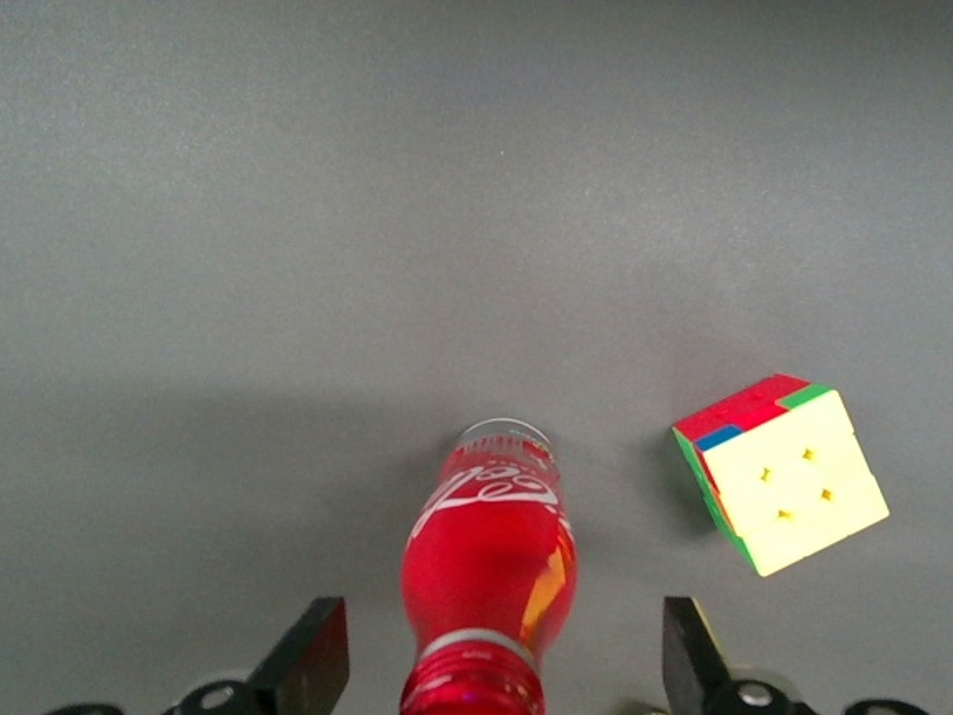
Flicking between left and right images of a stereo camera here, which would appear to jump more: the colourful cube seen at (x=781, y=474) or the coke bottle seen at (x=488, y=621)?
the coke bottle

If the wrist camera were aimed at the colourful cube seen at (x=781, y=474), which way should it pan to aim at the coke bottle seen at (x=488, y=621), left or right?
left

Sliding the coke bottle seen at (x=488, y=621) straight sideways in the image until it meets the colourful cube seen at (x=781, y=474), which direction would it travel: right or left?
right

